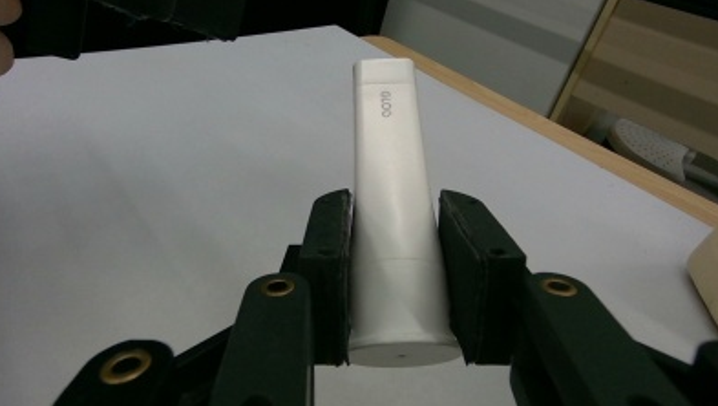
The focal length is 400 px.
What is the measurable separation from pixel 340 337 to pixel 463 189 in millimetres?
263

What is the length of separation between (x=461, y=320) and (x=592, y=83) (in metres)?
1.502

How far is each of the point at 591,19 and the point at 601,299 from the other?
1.270 m

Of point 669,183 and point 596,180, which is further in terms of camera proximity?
point 669,183

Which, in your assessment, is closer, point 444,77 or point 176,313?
point 176,313

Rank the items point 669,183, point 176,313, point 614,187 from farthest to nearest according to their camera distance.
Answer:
point 669,183, point 614,187, point 176,313

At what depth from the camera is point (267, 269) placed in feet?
0.741

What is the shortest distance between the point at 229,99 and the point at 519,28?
4.271 ft

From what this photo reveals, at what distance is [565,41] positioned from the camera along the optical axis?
4.172 ft

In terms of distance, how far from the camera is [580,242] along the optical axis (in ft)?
0.936

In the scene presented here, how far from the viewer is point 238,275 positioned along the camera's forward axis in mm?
220

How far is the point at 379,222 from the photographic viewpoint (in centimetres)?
8.2

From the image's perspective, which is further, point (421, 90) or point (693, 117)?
point (693, 117)

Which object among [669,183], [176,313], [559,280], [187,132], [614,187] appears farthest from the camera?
[669,183]

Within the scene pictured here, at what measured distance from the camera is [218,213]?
0.255 metres

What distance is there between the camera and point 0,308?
186 millimetres

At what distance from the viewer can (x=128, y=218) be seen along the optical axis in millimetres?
240

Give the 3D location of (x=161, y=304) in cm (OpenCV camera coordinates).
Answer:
(-9.9, 5.1, 20.0)

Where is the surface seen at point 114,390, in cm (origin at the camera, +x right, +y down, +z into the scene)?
(-2.9, 2.2, 4.8)

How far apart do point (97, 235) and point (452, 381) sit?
209mm

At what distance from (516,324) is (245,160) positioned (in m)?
0.267

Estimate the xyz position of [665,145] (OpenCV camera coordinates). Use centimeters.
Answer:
(127.1, -23.9, 162.3)

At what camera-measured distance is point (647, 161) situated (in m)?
1.513
